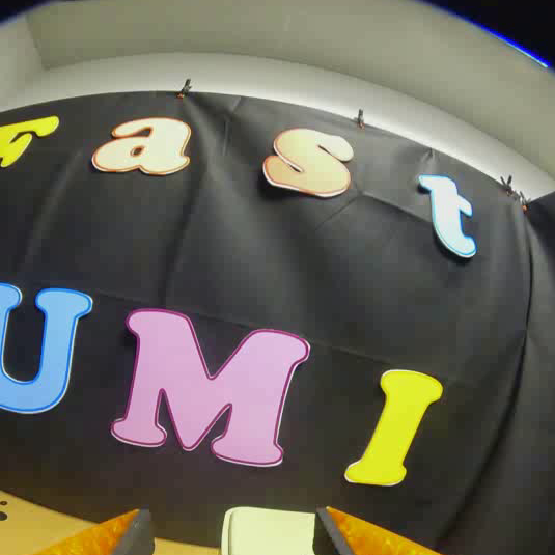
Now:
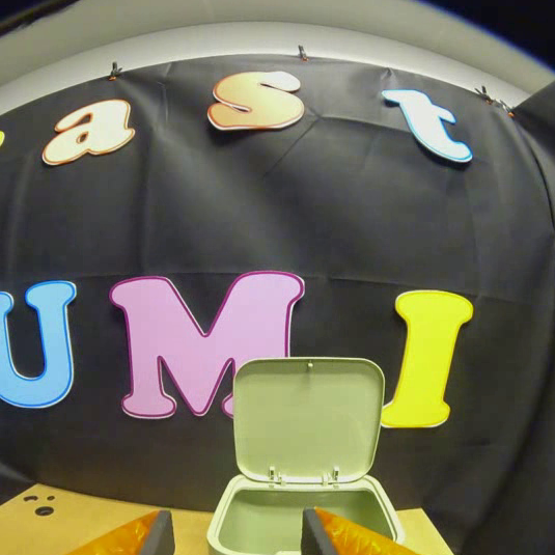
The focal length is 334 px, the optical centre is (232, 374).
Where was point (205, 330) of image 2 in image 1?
[212, 373]
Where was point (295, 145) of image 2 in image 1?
[332, 217]
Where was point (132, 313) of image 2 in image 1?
[144, 342]
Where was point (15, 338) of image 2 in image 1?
[12, 336]
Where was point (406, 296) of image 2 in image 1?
[391, 373]
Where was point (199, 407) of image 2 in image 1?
[189, 442]
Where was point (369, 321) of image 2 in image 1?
[355, 390]
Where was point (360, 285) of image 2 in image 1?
[355, 358]
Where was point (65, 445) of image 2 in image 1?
[34, 455]
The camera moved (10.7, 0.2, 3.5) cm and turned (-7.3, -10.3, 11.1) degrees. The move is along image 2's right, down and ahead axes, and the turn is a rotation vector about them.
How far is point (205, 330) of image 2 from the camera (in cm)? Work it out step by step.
Same point in image 1: (212, 373)
Lens distortion: too large to triangulate
Depth ≈ 56.3 cm
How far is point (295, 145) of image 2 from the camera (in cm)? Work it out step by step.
Same point in image 1: (332, 217)
Lens distortion: too large to triangulate
Depth ≈ 45.9 cm
